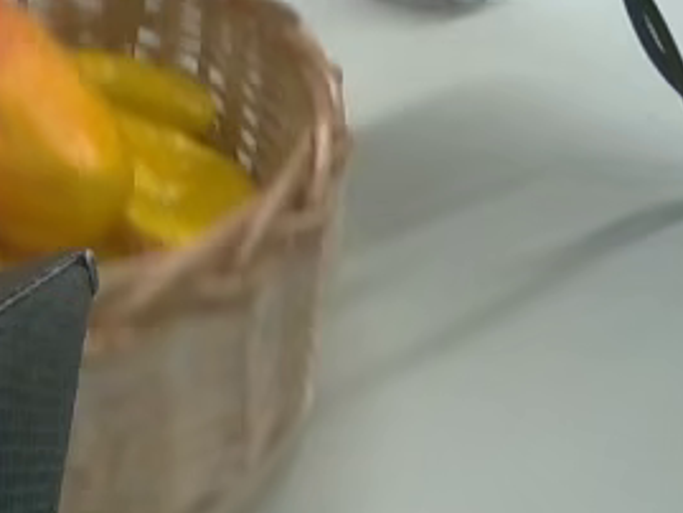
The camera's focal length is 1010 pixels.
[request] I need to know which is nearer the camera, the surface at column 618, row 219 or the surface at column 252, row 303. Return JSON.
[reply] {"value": "surface at column 252, row 303"}
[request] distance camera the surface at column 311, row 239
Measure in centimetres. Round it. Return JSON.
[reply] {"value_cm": 22}
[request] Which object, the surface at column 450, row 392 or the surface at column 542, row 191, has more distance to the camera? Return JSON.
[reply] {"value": "surface at column 542, row 191"}
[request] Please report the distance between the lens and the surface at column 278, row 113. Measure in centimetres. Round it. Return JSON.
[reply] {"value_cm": 31}
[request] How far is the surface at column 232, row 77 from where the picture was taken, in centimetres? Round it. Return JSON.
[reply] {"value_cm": 33}
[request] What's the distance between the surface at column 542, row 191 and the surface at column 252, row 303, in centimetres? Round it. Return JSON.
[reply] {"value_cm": 22}
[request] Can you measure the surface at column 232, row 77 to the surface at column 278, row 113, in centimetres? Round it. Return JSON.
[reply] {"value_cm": 3}
